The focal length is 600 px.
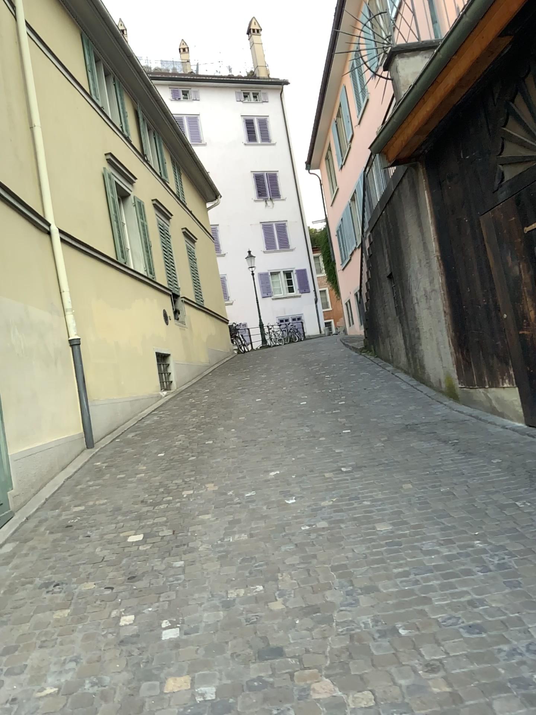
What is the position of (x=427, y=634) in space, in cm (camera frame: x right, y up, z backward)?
(67, -118, -252)

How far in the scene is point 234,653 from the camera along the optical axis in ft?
8.40

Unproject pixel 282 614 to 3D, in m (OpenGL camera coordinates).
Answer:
(0.06, -1.23, -2.83)

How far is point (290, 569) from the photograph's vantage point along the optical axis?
3.32 meters

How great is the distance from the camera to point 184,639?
2725mm

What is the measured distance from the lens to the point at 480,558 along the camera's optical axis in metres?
3.16

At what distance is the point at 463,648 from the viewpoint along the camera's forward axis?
94.3 inches

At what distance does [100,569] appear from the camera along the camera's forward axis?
12.1 ft

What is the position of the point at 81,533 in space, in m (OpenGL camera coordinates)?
(-1.42, -1.34, -4.50)

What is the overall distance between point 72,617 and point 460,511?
94.9 inches

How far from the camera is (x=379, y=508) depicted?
162 inches

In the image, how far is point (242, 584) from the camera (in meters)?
3.22

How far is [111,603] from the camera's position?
3.19 metres

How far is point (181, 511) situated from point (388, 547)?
186cm
